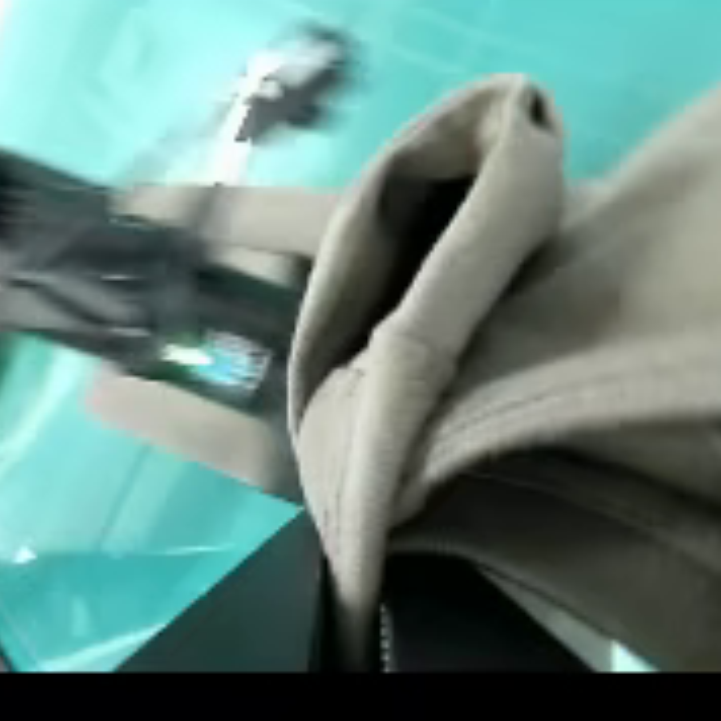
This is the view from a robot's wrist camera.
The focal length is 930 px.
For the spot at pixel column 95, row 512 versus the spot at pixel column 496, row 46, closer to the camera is the spot at pixel column 496, row 46.
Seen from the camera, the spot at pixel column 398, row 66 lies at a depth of five hundred millimetres.
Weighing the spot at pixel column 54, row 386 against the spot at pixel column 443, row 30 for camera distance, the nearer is the spot at pixel column 443, row 30.
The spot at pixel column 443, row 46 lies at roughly four hundred eighty-four millimetres from the camera.
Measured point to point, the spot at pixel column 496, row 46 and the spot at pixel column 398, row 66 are fifty-seven millimetres apart.
